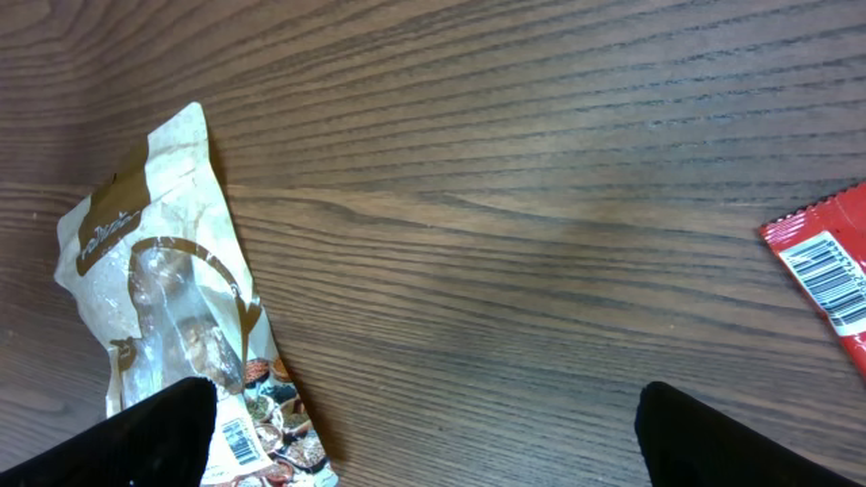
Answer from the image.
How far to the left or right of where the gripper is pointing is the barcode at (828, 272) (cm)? right by 13.6 cm
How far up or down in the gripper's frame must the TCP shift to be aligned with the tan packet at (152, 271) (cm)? down by 4.3 cm
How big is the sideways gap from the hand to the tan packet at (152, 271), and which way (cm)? left by 15.2 cm
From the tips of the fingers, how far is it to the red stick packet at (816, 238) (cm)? approx. 14.8 cm
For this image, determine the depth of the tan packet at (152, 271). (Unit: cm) approx. 23.8 cm
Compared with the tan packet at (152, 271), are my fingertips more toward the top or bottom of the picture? bottom
